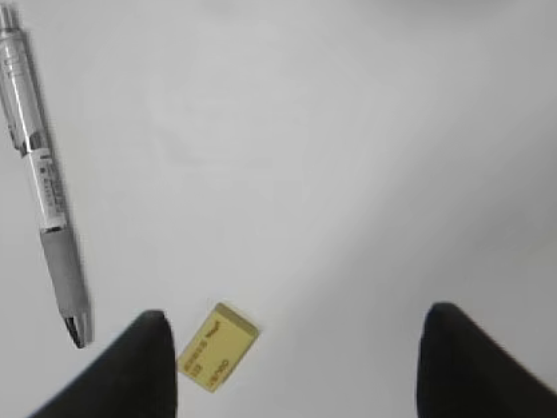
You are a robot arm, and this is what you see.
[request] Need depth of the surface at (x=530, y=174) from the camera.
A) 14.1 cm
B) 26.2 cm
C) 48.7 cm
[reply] B
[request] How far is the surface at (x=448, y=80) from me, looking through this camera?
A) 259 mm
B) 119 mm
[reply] A
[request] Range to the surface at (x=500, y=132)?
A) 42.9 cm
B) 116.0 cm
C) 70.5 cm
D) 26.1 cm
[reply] D
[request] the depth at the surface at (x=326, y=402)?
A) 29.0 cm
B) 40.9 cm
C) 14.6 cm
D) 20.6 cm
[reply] A
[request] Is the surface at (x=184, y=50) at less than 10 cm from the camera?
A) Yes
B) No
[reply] B
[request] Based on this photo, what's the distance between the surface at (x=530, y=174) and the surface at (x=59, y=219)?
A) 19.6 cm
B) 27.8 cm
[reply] A
